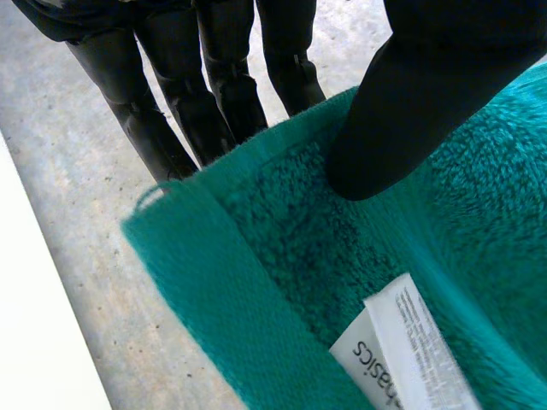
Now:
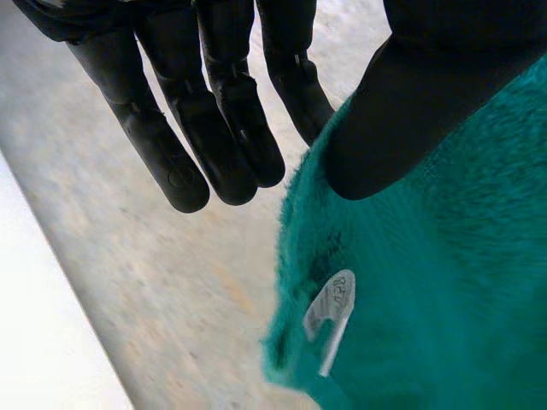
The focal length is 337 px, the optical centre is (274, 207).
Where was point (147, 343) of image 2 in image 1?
[114, 309]
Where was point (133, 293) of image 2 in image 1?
[107, 260]
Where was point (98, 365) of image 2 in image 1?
[65, 323]
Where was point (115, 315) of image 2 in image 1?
[87, 278]
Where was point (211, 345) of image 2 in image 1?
[175, 320]
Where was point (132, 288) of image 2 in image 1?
[107, 255]
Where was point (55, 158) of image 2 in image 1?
[43, 113]
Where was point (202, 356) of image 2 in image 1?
[165, 328]
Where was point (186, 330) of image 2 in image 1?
[154, 303]
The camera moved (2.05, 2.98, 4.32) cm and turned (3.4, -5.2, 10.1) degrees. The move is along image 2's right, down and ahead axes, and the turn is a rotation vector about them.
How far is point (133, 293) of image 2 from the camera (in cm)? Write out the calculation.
Same point in image 1: (107, 260)
Lens distortion: small
Corrected for the turn = (107, 260) rotated by (-3.4, 5.2, -10.1) degrees = (155, 303)
Parallax in x = 155 − 133 = 22 px
Pixels from centre = 155 − 274 = -119 px
Depth = (focal length × move right − pixels from centre × move ahead) / parallax = (337 × 2.05 − (-119) × 4.32) / 22 = (690.85 − (-514.08)) / 22 = 1204.93 / 22 = 54.8 cm
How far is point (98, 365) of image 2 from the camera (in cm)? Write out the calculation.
Same point in image 1: (65, 323)
Lens distortion: small
Corrected for the turn = (65, 323) rotated by (-3.4, 5.2, -10.1) degrees = (125, 371)
Parallax in x = 125 − 98 = 27 px
Pixels from centre = 125 − 274 = -149 px
Depth = (focal length × move right − pixels from centre × move ahead) / parallax = (337 × 2.05 − (-149) × 4.32) / 27 = (690.85 − (-643.68)) / 27 = 1334.53 / 27 = 49.4 cm
